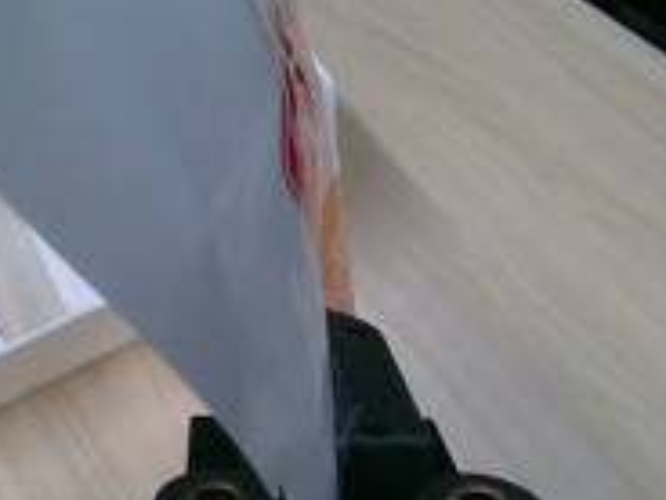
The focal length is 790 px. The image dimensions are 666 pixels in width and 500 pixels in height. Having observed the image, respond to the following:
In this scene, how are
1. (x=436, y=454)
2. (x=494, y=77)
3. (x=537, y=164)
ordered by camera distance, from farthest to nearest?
(x=494, y=77)
(x=537, y=164)
(x=436, y=454)

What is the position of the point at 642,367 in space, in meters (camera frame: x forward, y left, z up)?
(0.354, -0.131, -0.051)

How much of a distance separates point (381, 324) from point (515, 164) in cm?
12.0

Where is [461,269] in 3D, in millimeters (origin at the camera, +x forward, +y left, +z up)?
(387, -60, -10)

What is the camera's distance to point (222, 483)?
0.236 ft

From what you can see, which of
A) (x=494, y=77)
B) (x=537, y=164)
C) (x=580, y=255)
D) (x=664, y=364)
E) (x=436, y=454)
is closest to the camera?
(x=436, y=454)

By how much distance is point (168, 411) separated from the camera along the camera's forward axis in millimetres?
342

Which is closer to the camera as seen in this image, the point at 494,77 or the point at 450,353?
the point at 450,353

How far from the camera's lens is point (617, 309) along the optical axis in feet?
1.222

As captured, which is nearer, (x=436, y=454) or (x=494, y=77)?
(x=436, y=454)

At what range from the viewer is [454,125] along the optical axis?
446 millimetres

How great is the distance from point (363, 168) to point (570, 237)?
108 millimetres

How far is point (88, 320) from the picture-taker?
0.319 metres

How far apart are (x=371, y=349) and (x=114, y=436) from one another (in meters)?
0.268

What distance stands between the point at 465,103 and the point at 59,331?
10.21 inches

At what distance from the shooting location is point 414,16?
0.503m

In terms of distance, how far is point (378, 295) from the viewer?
379mm

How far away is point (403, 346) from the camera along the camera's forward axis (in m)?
0.362

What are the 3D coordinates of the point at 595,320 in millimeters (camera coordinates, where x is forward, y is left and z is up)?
(369, -116, -32)

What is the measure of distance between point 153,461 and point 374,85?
252 millimetres

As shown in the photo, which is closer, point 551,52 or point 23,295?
point 23,295

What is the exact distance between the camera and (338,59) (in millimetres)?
482

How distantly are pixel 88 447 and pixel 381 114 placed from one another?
242 millimetres
